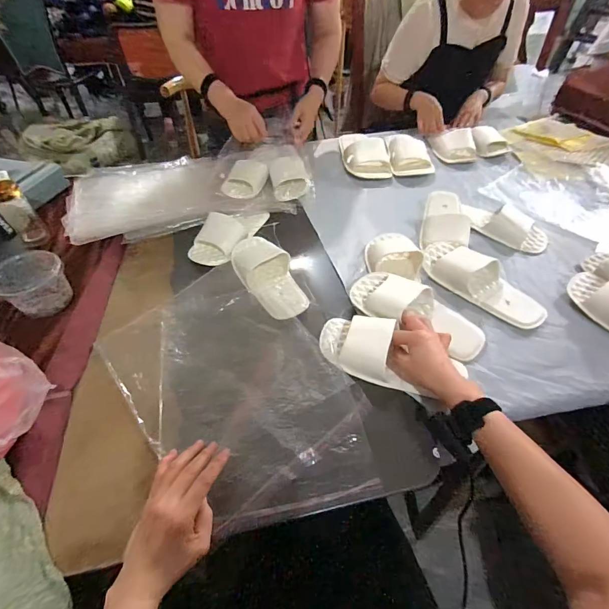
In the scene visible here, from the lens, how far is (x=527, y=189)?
34.07 inches

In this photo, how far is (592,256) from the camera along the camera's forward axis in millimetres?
693

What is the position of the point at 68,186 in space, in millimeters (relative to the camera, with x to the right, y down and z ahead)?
(-603, -297, 890)

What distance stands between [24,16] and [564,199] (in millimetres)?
2644

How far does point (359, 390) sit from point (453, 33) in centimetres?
107.5

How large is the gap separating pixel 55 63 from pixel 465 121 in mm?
2304

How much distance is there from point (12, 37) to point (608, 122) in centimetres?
280.0

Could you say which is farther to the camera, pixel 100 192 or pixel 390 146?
pixel 390 146

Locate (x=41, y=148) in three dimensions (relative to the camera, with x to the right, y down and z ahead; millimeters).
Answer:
(-1609, -946, 2141)

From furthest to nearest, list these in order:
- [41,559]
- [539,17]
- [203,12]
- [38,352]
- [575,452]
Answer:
[539,17], [203,12], [575,452], [38,352], [41,559]

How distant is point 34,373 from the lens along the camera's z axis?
0.46 metres

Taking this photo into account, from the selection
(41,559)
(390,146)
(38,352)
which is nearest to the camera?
(41,559)

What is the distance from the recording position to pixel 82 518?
397mm

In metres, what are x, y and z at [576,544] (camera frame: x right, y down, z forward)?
(0.253, 0.225, 0.317)

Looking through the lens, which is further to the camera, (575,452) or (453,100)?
(453,100)

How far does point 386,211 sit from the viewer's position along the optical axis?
0.85m

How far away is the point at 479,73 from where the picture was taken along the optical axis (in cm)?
111.7

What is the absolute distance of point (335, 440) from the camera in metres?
0.47

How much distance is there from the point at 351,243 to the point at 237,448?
494 mm

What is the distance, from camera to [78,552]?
38.3cm

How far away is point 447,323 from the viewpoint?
598 millimetres

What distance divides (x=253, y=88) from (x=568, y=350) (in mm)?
896

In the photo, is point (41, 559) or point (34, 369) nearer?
point (41, 559)
